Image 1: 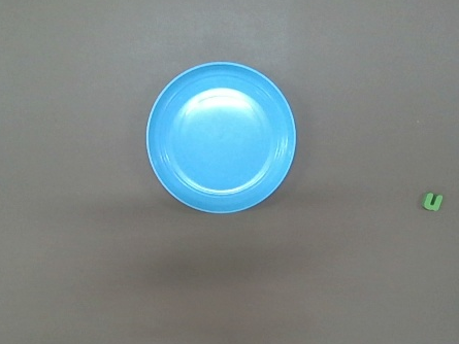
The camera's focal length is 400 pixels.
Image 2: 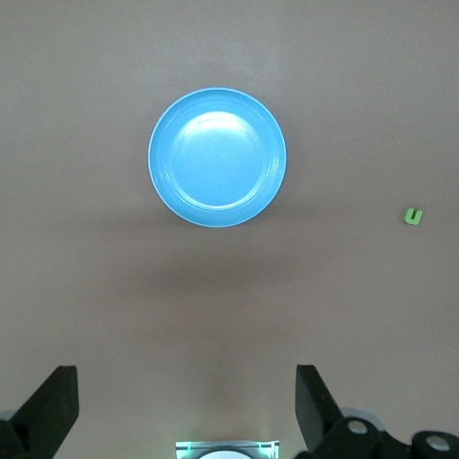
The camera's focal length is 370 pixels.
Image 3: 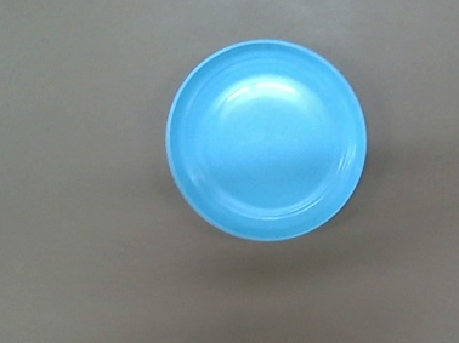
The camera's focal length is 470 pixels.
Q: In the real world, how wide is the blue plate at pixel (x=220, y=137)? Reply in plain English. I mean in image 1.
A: Around 7.8 inches across.
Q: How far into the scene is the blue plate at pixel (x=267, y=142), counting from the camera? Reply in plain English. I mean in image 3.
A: About 18.8 inches.
